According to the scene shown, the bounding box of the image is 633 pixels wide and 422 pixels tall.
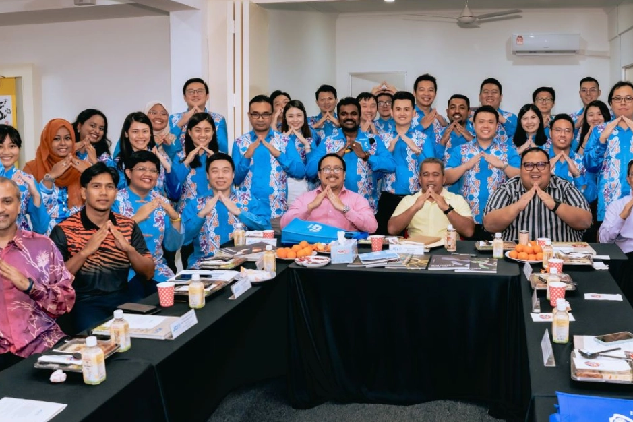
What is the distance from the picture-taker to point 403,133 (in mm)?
4695

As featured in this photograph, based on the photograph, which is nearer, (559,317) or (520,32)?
(559,317)

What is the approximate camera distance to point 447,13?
8021 millimetres

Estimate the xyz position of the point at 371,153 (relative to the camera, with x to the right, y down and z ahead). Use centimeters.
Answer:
(41, -42, 473)

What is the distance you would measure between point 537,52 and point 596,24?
86cm

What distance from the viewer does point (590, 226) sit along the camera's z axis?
3889 millimetres

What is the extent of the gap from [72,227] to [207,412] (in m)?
1.00

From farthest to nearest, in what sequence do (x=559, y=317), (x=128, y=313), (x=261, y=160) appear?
(x=261, y=160) > (x=128, y=313) > (x=559, y=317)

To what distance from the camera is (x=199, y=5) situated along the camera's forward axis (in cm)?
568

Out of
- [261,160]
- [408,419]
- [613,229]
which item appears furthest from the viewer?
[261,160]

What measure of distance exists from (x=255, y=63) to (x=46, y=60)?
9.37 feet

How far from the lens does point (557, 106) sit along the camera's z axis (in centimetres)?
803

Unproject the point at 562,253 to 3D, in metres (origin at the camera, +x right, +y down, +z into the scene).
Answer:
(1.21, 0.21, 3.11)

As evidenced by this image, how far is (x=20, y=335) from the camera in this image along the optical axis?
255 cm

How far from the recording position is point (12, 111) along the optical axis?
751cm

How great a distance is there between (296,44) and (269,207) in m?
3.34

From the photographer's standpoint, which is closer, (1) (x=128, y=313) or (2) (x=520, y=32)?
(1) (x=128, y=313)

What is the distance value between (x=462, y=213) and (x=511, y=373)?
1276 millimetres

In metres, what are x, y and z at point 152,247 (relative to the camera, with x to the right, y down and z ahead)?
(-0.84, 0.19, 3.50)

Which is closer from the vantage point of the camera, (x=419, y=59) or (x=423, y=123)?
(x=423, y=123)

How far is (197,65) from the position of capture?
571 cm

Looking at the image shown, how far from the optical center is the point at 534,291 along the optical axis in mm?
2547

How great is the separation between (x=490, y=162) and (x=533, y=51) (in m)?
4.05
